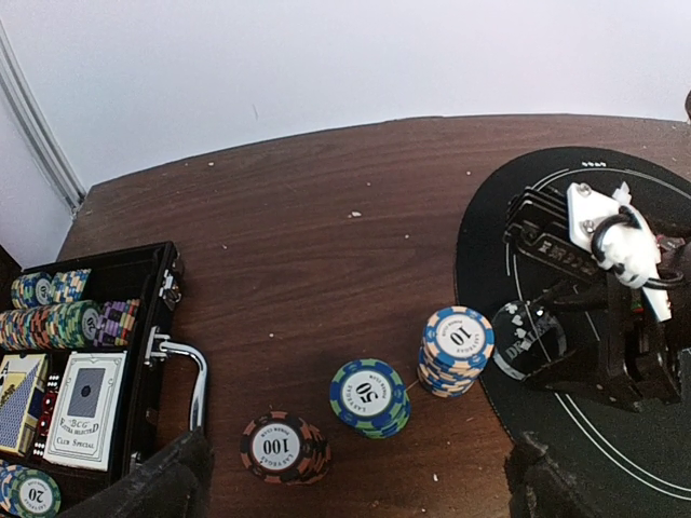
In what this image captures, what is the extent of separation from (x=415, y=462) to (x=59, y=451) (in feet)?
0.801

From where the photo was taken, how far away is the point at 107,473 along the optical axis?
160mm

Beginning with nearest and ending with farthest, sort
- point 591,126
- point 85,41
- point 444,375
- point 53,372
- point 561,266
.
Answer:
1. point 561,266
2. point 444,375
3. point 53,372
4. point 85,41
5. point 591,126

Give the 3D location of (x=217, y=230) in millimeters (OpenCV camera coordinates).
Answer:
(-136, -39, 342)

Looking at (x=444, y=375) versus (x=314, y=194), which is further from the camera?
(x=314, y=194)

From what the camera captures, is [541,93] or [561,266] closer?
[561,266]

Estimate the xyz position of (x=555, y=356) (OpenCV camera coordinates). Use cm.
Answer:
(14.5, 6.3, 23.2)

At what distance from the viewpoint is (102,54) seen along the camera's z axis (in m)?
0.317

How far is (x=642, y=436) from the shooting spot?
18.3 centimetres

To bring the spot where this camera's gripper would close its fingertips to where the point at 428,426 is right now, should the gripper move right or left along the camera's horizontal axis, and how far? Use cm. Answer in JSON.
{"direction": "right", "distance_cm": 4.5}

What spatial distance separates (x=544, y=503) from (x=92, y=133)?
1.904 feet

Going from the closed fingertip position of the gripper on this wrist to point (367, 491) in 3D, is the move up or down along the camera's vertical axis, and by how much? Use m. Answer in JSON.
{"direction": "down", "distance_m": 0.080}

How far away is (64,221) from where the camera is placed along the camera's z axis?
429 millimetres

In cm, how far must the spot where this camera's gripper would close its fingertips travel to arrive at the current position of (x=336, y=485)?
12.7

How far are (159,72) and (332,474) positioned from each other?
462mm

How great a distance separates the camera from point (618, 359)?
0.141 metres

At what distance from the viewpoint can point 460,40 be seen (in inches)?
15.35

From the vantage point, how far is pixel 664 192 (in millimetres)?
345

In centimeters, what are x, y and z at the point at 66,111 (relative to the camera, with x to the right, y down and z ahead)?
(-39.2, -21.5, 35.5)

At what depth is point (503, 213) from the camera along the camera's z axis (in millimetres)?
330

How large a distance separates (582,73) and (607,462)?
20.82 inches

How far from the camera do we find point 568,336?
9.50 inches

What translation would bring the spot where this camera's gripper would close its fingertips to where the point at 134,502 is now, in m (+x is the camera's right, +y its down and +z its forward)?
(-0.047, -0.005, -0.038)

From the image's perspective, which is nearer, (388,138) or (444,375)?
(444,375)

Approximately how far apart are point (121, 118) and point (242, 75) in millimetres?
178

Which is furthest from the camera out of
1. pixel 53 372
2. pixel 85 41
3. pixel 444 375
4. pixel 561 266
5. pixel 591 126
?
pixel 591 126

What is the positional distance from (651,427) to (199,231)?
1.417 ft
